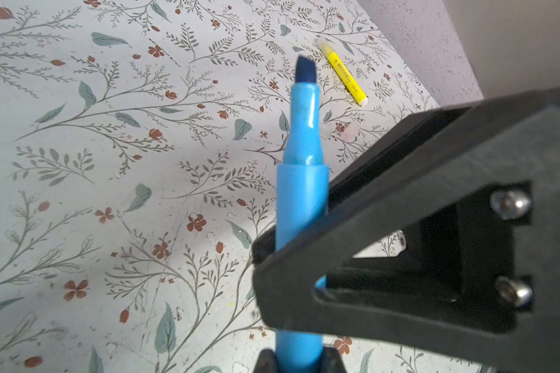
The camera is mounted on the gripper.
<question>If this photo were mirrored horizontally, on which side of the yellow pen seen at x=346, y=77 would the gripper appear, right or left?
(A) right (B) left</question>
<answer>A</answer>
<question>Which of the blue pen seen at x=301, y=171 or the yellow pen seen at x=346, y=77 could a straight wire from the camera reach using the shorter length?
(A) the yellow pen (B) the blue pen</question>
<answer>B</answer>
<question>Which way, left or right, should a helper shove the yellow pen seen at x=346, y=77, as seen by the camera, so the gap between it and the gripper shrinks?
(A) left (B) right</question>
<answer>A</answer>
